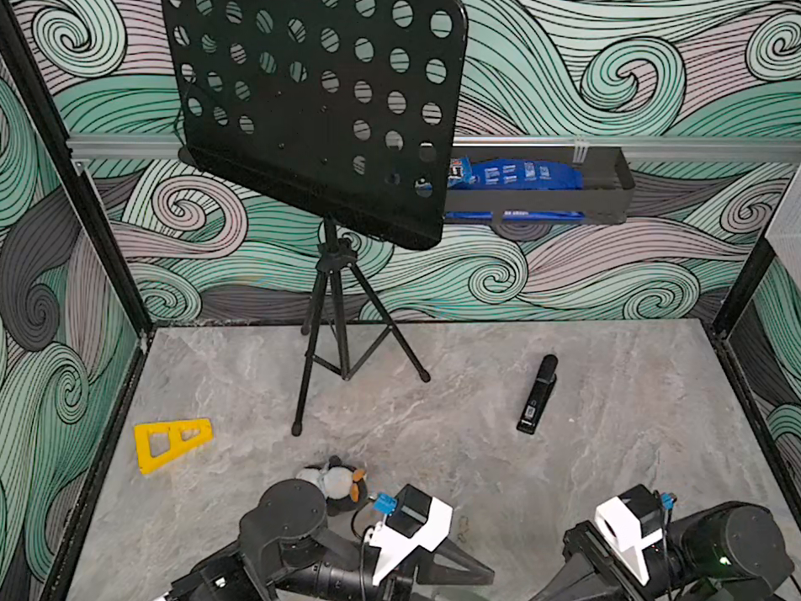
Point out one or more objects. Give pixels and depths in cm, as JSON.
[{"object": "yellow plastic triangle frame", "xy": [161, 444], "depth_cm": 103.7}, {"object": "black stapler", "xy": [547, 374], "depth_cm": 108.6}]
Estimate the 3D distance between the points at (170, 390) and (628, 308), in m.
0.914
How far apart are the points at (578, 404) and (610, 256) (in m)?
0.291
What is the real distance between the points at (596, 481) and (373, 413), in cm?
39.7
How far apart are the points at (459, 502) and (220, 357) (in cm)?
54.8
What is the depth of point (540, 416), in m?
1.081
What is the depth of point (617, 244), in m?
1.130
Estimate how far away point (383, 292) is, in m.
1.214
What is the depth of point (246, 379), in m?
1.138
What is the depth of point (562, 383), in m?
1.148
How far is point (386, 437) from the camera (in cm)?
106.1
